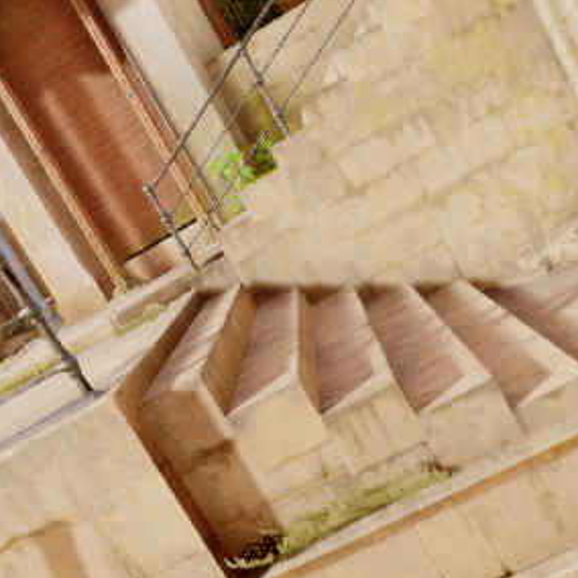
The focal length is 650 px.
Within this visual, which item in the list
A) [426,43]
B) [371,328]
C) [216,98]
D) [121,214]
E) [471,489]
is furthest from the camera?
[121,214]

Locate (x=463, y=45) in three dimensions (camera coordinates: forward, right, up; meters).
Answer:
(6.05, 1.57, 2.22)

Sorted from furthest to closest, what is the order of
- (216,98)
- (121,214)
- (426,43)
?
(121,214), (216,98), (426,43)

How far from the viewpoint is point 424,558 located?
12.3 ft

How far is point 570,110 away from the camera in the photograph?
242 inches

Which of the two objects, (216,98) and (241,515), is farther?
(216,98)

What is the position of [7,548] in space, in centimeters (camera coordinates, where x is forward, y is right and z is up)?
(366, -163, -149)

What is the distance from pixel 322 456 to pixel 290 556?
625 millimetres

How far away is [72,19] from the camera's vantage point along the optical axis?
858 centimetres

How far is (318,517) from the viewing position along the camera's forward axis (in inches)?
149

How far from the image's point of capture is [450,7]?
5988mm

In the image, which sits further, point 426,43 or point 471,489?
point 426,43

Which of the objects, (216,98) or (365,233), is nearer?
(365,233)

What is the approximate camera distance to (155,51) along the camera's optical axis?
821 centimetres

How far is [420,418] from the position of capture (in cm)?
368

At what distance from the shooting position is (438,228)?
6368 millimetres

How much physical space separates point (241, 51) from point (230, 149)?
2258mm

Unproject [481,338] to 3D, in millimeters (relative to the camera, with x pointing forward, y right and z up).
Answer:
(4799, 1382, -364)

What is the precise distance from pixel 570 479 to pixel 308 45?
639 cm

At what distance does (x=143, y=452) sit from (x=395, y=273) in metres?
3.61

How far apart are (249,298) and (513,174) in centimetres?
277

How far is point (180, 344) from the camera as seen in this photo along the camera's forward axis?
492 cm

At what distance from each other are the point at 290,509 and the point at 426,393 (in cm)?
105
